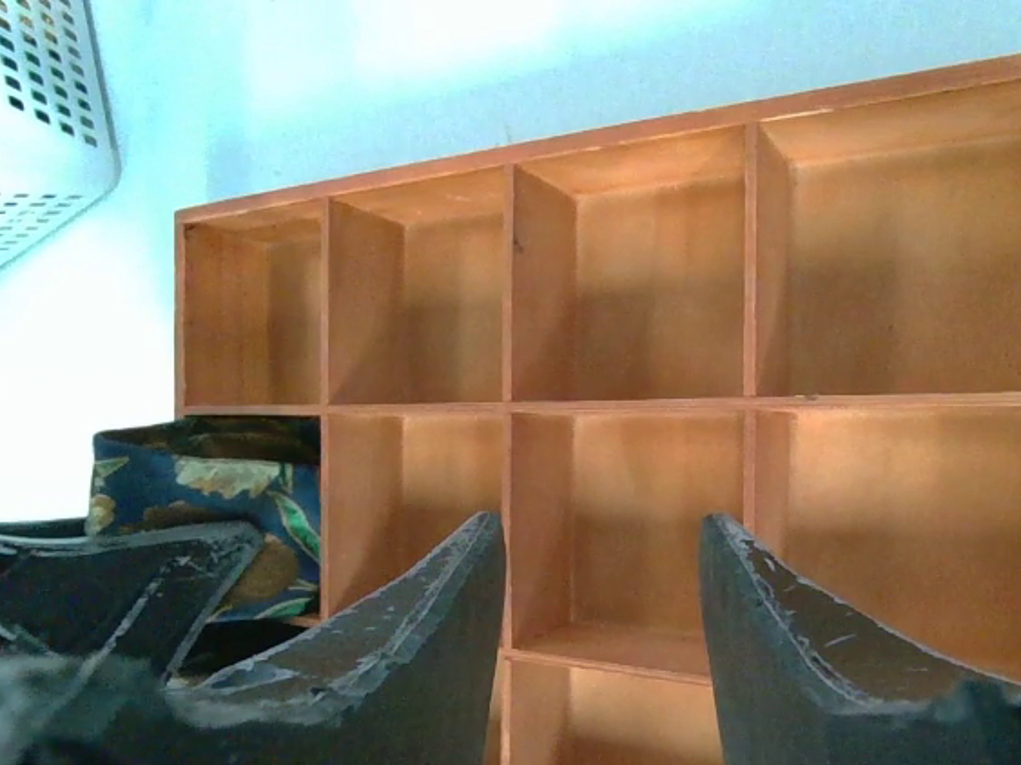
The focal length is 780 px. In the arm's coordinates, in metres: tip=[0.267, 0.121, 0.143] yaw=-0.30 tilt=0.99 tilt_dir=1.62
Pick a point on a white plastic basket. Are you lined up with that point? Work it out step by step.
White plastic basket: at (15, 162)
Going straight down, the gripper lands at: (770, 495)
Offset right in the picture ≈ -0.343 m
Offset up in the picture ≈ 0.155 m
Picture right, in the arm's axes = (cos(yaw), sin(yaw)) = (cos(-0.30), sin(-0.30)) = (0.955, -0.296)
Picture up, in the arm's axes = (-sin(yaw), cos(yaw)) = (0.296, 0.955)
Move = offset right * picture right + offset up * picture up = -0.343 * (0.955, -0.296) + 0.155 * (0.296, 0.955) = (-0.282, 0.250) m
Target = tip + move = (0.267, 0.121) + (-0.282, 0.250) = (-0.015, 0.371) m
Distance to move = sqrt((-0.282)^2 + 0.250^2) = 0.377 m
Lined up (within 0.02 m)? 0.377 >= 0.02, so no
